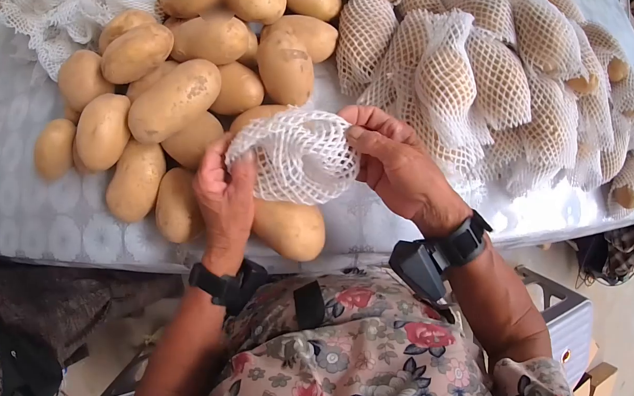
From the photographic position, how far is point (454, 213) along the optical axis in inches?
10.70

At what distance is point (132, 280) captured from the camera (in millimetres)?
744

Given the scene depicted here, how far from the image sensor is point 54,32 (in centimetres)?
34.1

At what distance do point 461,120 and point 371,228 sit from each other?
176 mm

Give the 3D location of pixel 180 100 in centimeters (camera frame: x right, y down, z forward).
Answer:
(-14.2, -10.4, 30.4)

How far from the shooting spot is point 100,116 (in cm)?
29.8

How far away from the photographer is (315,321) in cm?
29.8

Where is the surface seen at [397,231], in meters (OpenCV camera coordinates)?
(0.106, 0.044, 0.410)

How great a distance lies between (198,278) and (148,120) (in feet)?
0.580

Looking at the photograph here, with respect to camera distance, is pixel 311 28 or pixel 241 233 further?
pixel 311 28

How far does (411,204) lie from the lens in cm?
28.5

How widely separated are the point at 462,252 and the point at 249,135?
22.4 centimetres

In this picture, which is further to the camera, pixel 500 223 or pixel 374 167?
pixel 500 223

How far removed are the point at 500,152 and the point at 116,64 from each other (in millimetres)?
489

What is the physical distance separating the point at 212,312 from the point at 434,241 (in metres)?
0.236

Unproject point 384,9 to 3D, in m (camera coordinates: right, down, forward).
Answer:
(0.100, -0.257, 0.378)

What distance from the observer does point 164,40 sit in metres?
0.302

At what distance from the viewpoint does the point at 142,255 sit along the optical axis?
1.313ft

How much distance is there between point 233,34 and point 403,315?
0.359m

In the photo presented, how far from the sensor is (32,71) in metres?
0.380
